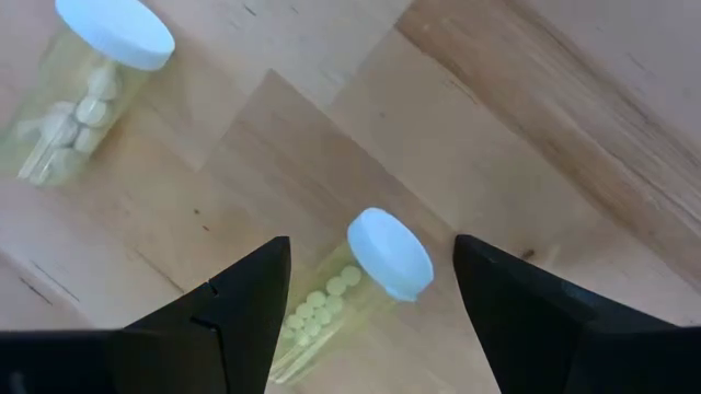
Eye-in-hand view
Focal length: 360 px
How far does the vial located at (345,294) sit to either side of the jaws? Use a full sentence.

The side offset from the fingertips to the vial located at (345,294) works out to 1.1 cm to the left.

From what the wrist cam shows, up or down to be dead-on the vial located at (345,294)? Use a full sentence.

To face the vial located at (345,294) head-on, the arm should shift in its camera frame down.

